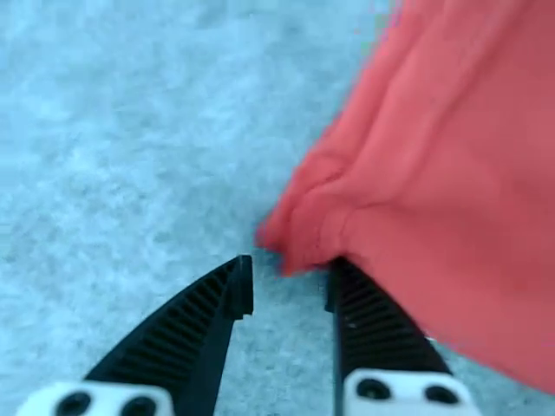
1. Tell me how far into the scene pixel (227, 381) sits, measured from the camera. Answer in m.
About 0.161 meters.
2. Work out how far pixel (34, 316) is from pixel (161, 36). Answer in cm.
About 11.1 centimeters.
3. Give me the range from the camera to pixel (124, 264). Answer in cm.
About 13.4 centimeters.
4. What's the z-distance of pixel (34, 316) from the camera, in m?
About 0.145 meters.
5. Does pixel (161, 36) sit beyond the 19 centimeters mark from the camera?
No.
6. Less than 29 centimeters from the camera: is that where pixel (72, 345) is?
Yes.
